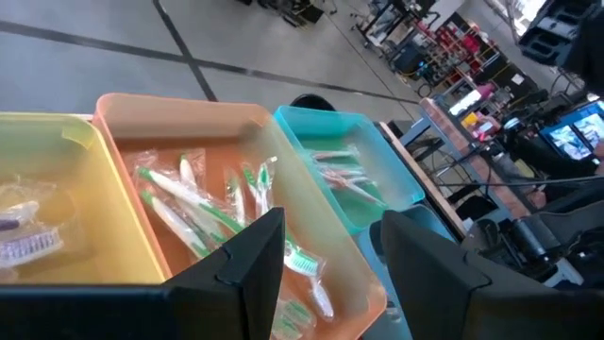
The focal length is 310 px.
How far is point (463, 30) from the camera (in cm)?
509.5
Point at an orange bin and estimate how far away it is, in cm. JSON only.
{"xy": [143, 123], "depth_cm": 27.1}
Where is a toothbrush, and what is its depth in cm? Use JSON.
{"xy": [24, 249], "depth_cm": 18.3}
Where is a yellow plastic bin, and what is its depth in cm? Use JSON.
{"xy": [53, 147], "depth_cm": 20.6}
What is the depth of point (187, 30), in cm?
222.5
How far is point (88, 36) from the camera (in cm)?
155.0
